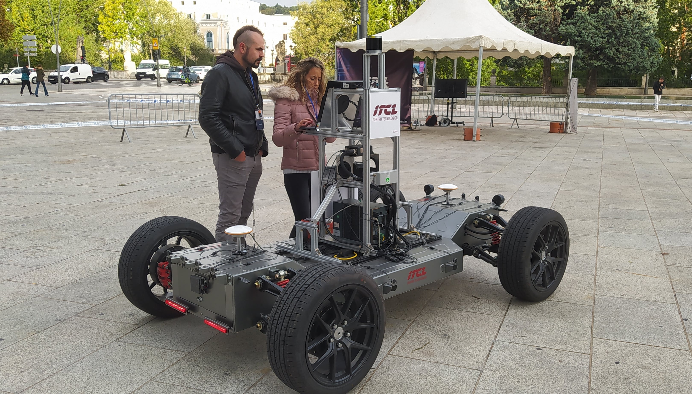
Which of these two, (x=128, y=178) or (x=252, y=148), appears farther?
(x=128, y=178)

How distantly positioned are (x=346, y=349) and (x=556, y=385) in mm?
1194

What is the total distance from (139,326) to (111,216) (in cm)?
321

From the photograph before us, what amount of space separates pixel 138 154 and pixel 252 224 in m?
6.37

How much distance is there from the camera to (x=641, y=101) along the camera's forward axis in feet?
110

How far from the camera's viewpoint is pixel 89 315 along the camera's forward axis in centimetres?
415

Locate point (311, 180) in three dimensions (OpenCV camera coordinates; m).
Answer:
(-0.27, -0.13, 4.51)

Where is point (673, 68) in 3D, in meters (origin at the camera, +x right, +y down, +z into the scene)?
(24.46, -9.60, 43.31)

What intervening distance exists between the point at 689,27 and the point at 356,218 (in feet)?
149

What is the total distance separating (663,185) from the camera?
29.9 feet

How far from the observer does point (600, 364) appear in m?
3.47

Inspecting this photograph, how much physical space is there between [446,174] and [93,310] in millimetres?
6876

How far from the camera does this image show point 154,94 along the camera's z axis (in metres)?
14.9

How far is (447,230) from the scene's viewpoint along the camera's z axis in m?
4.64

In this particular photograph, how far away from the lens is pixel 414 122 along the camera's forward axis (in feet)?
65.6

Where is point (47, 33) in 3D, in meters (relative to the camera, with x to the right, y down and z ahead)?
(-30.89, -16.89, 60.03)

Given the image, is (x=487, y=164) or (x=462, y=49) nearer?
(x=487, y=164)

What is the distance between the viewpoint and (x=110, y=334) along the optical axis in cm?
384

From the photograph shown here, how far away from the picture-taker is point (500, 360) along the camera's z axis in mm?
3520

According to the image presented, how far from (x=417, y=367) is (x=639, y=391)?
1.21 meters

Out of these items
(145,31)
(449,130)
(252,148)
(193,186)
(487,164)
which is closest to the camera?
(252,148)

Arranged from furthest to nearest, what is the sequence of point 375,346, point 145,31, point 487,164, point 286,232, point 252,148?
point 145,31 > point 487,164 > point 286,232 > point 252,148 > point 375,346

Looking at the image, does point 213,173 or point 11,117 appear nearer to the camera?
point 213,173
